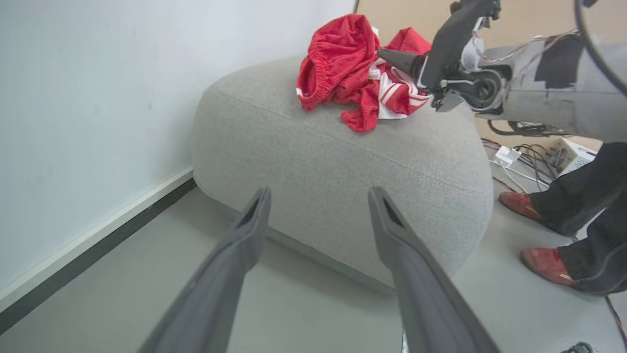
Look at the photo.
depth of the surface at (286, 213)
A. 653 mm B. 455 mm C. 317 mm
B
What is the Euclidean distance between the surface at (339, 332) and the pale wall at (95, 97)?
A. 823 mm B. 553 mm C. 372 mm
B
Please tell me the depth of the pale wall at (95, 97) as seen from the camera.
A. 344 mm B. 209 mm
A
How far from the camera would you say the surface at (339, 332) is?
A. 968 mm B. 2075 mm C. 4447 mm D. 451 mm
D
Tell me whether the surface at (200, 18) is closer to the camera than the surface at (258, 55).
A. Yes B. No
A
